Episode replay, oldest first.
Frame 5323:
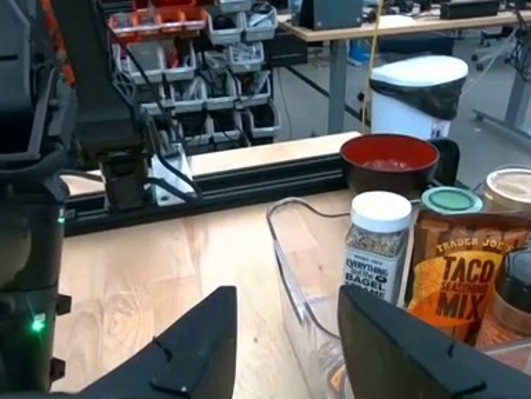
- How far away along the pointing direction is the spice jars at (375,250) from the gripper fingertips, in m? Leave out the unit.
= 0.219
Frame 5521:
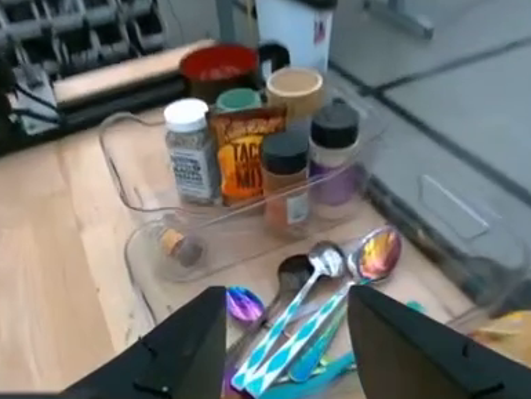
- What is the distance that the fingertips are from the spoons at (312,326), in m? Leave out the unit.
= 0.279
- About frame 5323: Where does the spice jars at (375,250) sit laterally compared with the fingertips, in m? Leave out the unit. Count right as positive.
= 0.091
